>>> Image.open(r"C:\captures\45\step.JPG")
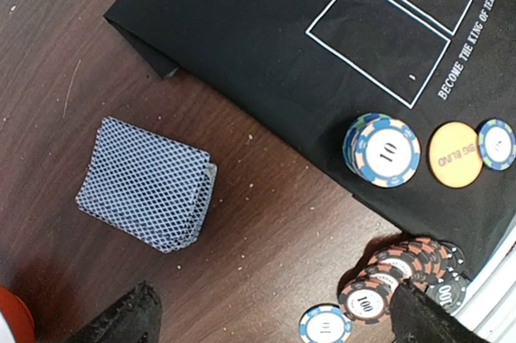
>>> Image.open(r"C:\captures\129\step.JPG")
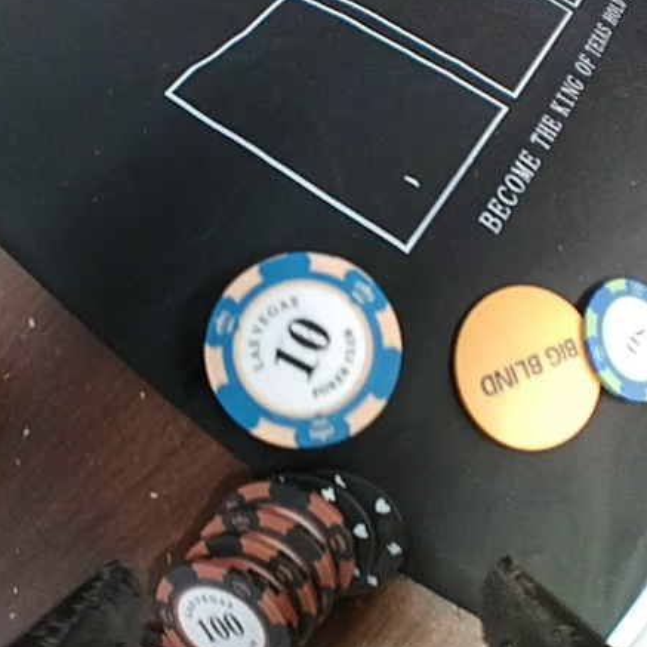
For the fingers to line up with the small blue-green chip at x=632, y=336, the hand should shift 10.0 centimeters to the right.
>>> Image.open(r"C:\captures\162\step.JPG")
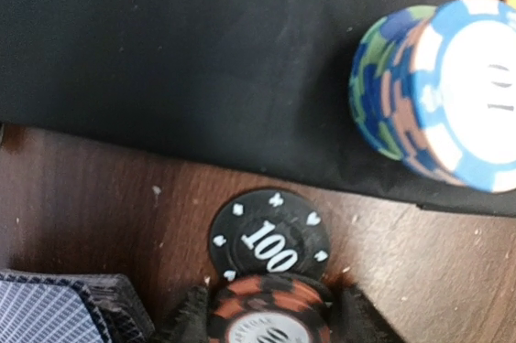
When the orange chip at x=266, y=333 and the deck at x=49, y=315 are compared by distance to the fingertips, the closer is the orange chip.
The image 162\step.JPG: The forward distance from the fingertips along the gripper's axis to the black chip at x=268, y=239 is 0.8 centimeters.
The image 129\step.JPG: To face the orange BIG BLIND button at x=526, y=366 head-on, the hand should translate 6.1 centimeters to the right and 2.3 centimeters up.
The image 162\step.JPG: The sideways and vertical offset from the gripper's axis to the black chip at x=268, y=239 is 0.2 centimeters to the left and 2.2 centimeters up.
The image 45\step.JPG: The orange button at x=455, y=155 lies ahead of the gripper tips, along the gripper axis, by 11.8 centimeters.
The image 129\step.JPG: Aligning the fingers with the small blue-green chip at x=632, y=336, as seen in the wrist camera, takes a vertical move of 3.1 centimeters up.
